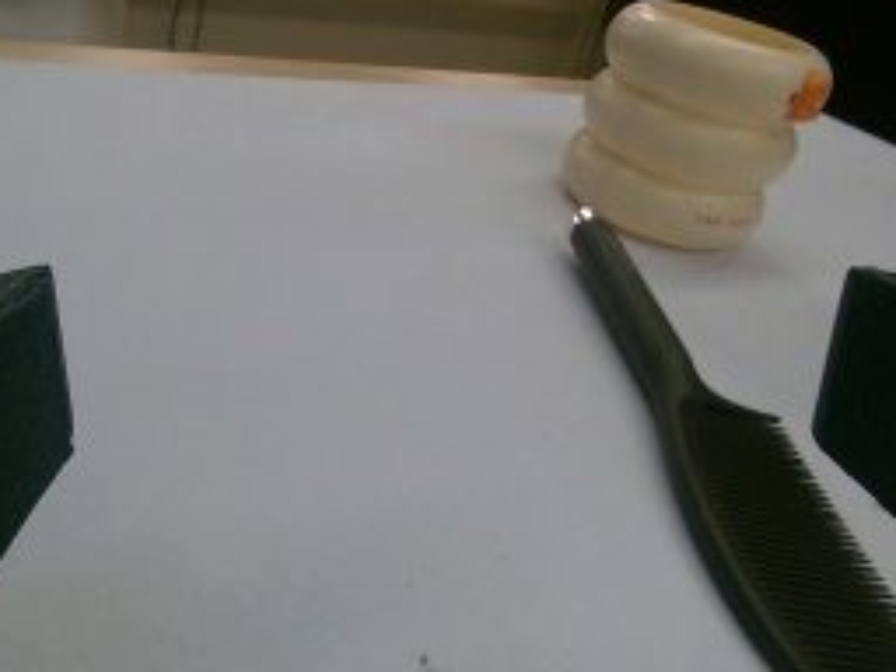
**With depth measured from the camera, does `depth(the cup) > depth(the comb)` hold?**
yes

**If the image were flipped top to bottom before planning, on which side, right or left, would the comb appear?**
right

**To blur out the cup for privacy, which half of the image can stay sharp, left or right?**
left

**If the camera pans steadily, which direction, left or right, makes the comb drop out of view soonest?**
left

